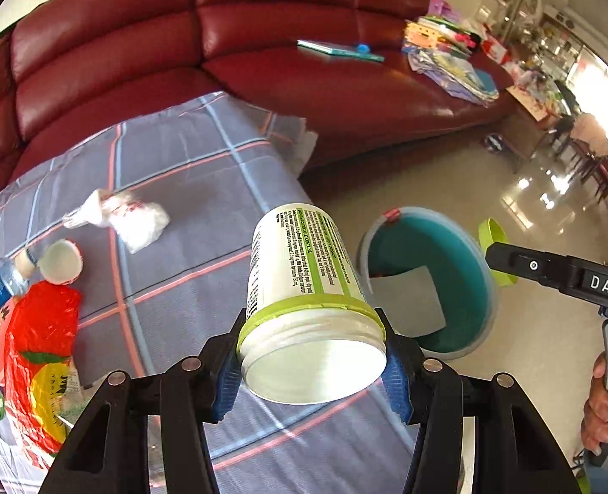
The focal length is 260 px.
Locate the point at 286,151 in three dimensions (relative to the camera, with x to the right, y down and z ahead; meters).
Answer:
(-0.034, -0.182, 0.478)

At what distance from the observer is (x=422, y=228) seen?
0.40 metres

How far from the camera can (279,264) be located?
0.342 feet

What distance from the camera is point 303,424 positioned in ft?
0.56

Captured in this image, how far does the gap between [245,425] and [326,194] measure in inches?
25.47

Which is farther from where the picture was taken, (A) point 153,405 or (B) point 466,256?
(B) point 466,256

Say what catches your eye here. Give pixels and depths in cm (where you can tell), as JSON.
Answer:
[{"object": "crumpled white bag", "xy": [135, 220], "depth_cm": 21.2}, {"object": "white plastic jar", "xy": [304, 296], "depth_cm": 8.6}, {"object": "red-yellow wrapper", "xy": [41, 356]}, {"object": "grey plaid cloth", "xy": [215, 186], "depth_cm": 28.2}, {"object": "small cup", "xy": [60, 262]}, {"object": "bin", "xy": [458, 251], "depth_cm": 38.5}]

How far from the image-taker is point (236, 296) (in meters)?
0.22

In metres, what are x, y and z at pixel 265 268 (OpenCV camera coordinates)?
(-0.016, 0.009, 0.107)

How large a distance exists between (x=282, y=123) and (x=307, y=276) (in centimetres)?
45.6

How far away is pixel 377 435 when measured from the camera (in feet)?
0.56

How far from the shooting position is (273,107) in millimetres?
507

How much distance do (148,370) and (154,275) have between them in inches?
3.54

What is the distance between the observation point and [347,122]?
1.796ft

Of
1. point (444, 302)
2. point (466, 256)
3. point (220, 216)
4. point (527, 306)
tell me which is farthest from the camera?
point (527, 306)

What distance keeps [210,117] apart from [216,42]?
23.53 inches

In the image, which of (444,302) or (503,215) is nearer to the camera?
(444,302)

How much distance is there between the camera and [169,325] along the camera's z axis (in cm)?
19.7
